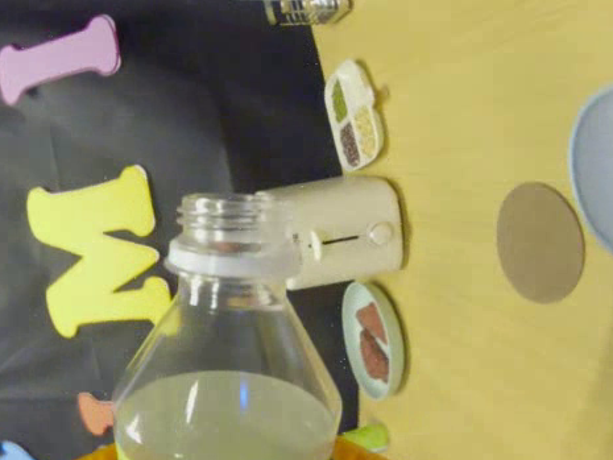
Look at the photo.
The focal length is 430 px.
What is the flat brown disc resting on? The pale wooden surface
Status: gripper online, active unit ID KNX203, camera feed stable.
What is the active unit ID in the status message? KNX203
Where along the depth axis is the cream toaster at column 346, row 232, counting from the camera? Approx. 19.5 inches
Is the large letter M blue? No, the large letter M is yellow.
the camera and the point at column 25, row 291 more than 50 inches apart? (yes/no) No
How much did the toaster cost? Can't tell from the photo
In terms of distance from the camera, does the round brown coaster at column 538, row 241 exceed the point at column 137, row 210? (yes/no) No
